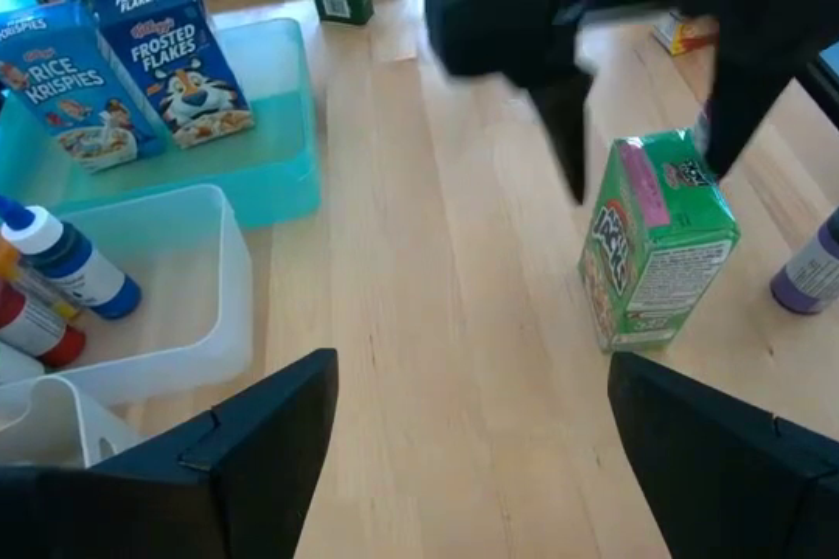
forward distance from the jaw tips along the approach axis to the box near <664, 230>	12.6 cm.
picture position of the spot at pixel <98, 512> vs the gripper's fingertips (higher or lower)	Lower.
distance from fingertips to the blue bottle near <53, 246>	31.2 cm.
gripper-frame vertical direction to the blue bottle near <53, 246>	Down.
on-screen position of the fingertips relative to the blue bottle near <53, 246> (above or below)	Below.
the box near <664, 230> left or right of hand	Right.
